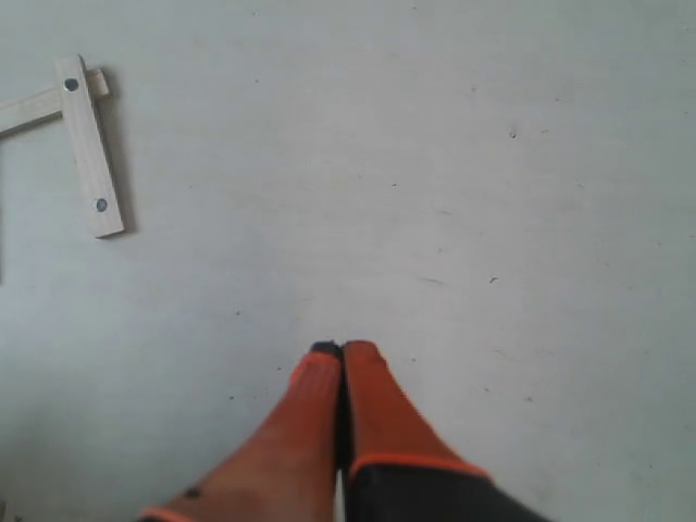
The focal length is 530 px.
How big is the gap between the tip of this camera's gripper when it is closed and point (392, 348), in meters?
0.190

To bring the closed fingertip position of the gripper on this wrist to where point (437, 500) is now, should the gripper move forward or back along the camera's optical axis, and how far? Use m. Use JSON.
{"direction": "back", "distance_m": 0.057}

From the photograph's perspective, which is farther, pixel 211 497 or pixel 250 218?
pixel 250 218

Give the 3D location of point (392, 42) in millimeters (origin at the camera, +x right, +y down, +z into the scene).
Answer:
(29, -124, 341)

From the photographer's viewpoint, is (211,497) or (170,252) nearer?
(211,497)

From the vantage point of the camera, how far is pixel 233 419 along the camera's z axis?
299mm

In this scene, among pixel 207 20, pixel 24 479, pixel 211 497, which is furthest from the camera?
pixel 207 20

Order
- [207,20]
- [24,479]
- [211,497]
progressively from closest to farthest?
[211,497], [24,479], [207,20]

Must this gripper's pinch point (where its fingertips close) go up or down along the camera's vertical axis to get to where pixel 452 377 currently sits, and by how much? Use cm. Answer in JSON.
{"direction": "down", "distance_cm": 4.6}

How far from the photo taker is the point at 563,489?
292mm

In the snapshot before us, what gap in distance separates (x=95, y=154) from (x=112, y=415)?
150 mm

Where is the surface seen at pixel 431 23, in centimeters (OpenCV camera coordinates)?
(5.4, -13.7, 34.3)

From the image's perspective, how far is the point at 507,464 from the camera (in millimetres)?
295

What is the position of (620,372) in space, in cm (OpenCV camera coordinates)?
(15.3, 7.5, 30.3)

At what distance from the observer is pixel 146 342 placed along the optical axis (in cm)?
30.7

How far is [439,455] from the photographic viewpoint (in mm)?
75

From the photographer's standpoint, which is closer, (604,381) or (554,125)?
(604,381)

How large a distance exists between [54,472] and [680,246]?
37.5cm

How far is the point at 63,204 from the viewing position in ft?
1.055

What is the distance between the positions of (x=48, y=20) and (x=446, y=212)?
0.279 metres

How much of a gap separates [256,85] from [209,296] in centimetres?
13.4

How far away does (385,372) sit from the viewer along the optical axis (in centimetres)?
9.9

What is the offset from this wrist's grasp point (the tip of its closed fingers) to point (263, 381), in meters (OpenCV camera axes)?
(-0.046, 0.048, 0.183)

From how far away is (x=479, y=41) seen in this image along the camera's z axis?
1.118ft

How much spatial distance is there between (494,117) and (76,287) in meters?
0.268

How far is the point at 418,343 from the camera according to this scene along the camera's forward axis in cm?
30.7

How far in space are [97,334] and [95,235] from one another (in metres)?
0.057
